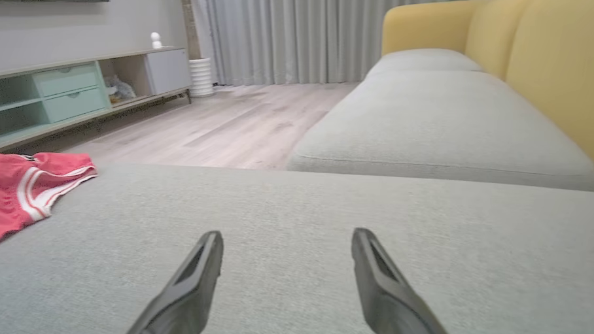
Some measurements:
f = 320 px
Operator: How far into the scene is the spot at (80, 125), counting from the camera?
Options: 0.824 m | 1.430 m | 2.484 m | 0.474 m
Robot: 2.484 m
Operator: What's the straight distance from the spot at (461, 192) over to the spot at (122, 295)?
Options: 0.358 m | 0.682 m
Robot: 0.358 m
Operator: Who's farther from the camera here, the spot at (166, 131) or the spot at (197, 25)?
Options: the spot at (197, 25) | the spot at (166, 131)
Robot: the spot at (197, 25)
Operator: What's nearer the camera in this picture, the spot at (461, 192) or the spot at (430, 100)?
Options: the spot at (430, 100) | the spot at (461, 192)
Robot: the spot at (461, 192)
Operator: Tell me the distance from the viewpoint to the spot at (477, 231).
Options: 0.520 m | 0.289 m
Robot: 0.289 m
